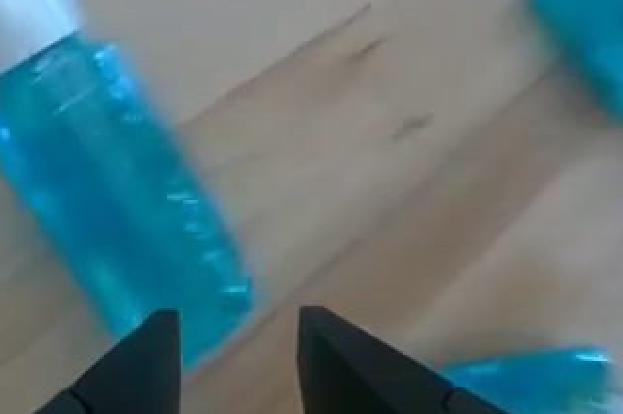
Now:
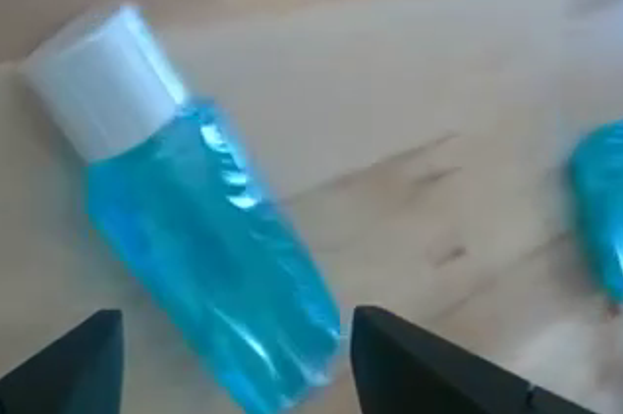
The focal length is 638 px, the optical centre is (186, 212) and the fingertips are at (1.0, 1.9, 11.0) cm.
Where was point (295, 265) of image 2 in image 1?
[189, 200]
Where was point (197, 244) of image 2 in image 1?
[90, 191]
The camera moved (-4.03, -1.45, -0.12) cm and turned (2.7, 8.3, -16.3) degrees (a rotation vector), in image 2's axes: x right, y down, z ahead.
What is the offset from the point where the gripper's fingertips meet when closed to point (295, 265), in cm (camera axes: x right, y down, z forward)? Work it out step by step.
Same point in image 1: (189, 200)
Lens distortion: small
With the camera's turn undone = (189, 200) rotated by (-2.7, -8.3, 16.3) degrees = (96, 218)
Shift in x = 96 - 295 = -199 px
Pixels from centre = 96 - 186 = -90 px
Depth = (focal length * move right - pixels from centre * move ahead) / shift = (638 * (-4.03) - (-90) * (-0.12)) / (-199) = (-2571.14 - 10.8) / (-199) = -2581.94 / (-199) = 13.0 cm
Right of the camera = (x - centre x) * depth / focal length = (295 - 186) * 13.0 / 638 = 2.2 cm
Down from the camera = (y - centre y) * depth / focal length = (265 - 212) * 13.0 / 638 = 1.1 cm
Offset = (right, down, depth) - fingertips = (2.2, 1.1, 13.0) - (1.0, 1.9, 11.0) = (1.2, -0.8, 2.0) cm
If I closed now, would that point be between the fingertips? no
